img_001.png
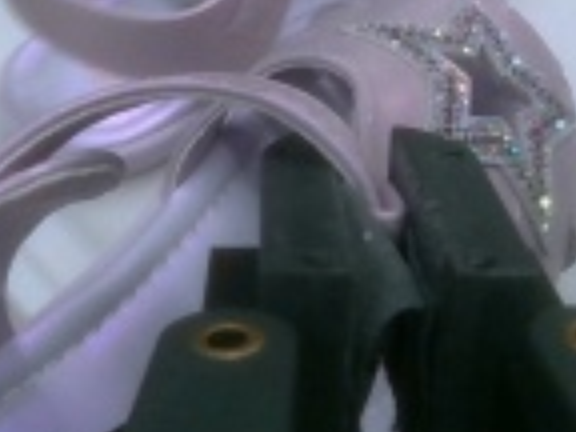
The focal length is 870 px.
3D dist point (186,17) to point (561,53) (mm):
124
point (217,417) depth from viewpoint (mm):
65
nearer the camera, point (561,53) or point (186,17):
point (186,17)
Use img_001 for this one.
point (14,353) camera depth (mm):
147
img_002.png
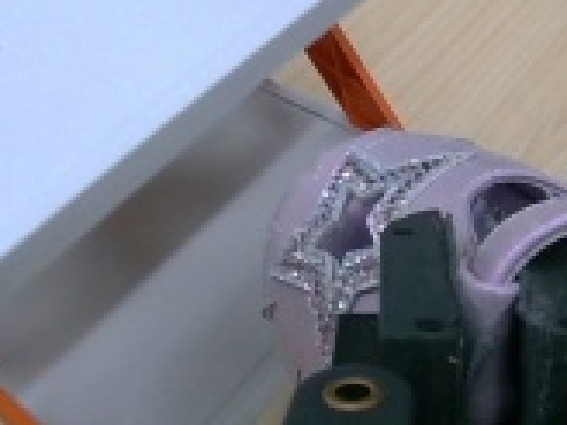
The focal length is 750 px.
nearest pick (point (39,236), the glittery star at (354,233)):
glittery star at (354,233)
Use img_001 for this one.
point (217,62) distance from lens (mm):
191
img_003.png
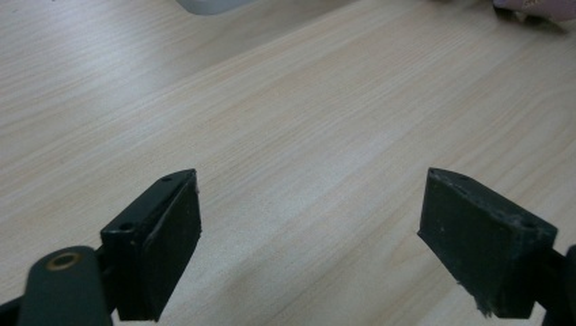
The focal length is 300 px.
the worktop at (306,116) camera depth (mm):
174
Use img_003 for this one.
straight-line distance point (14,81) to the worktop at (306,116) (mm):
186
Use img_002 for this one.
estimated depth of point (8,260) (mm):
198
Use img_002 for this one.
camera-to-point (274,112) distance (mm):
459
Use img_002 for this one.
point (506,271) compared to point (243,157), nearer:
point (506,271)
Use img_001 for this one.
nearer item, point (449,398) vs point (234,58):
point (449,398)
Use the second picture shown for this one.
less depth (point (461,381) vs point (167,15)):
point (461,381)
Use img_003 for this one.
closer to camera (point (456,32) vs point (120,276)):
point (120,276)
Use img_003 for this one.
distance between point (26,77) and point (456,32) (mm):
306
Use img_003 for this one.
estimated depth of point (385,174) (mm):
152
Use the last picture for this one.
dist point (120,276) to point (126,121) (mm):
129
